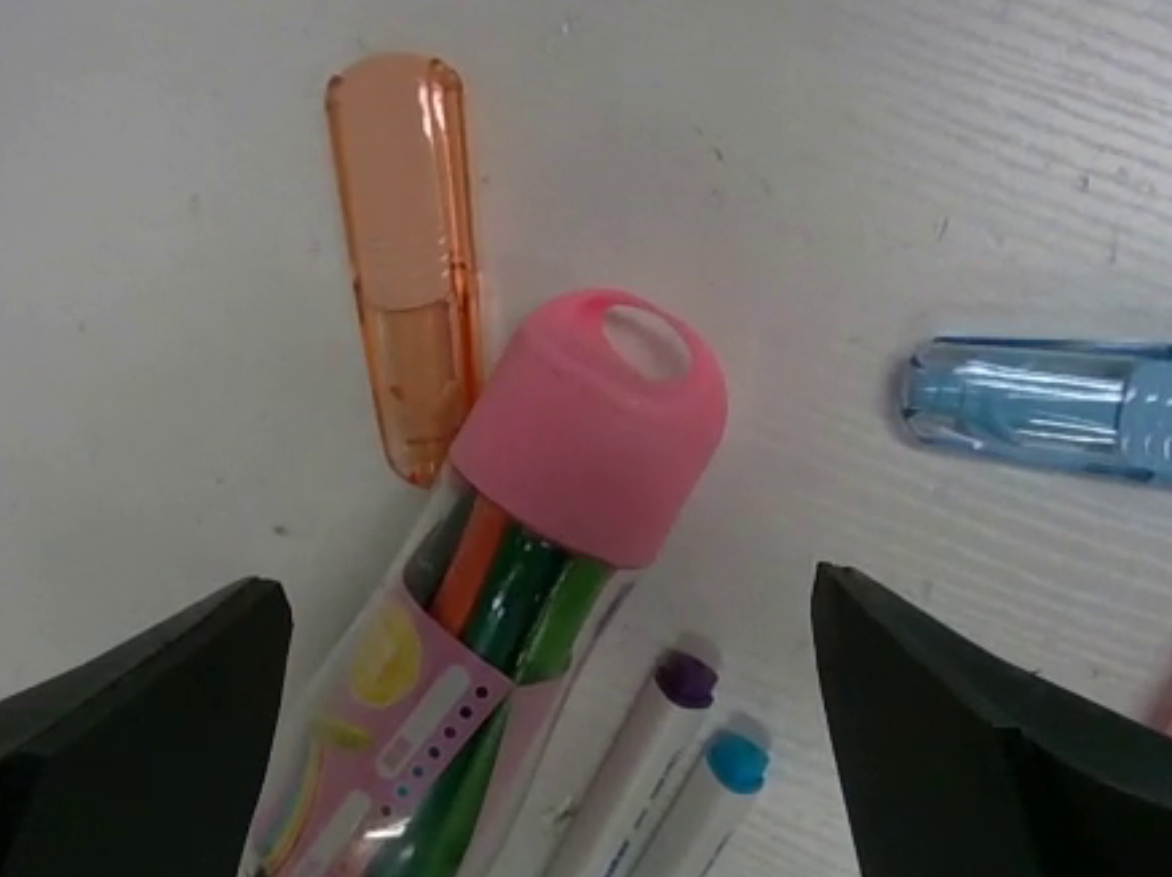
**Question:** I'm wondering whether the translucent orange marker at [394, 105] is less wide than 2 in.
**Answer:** yes

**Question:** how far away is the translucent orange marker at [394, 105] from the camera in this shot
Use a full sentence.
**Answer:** From the viewpoint of this photo, the translucent orange marker at [394, 105] is 20.3 cm away.

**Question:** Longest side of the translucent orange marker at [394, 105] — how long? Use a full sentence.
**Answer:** The estimated length of the translucent orange marker at [394, 105] is 8.5 cm.

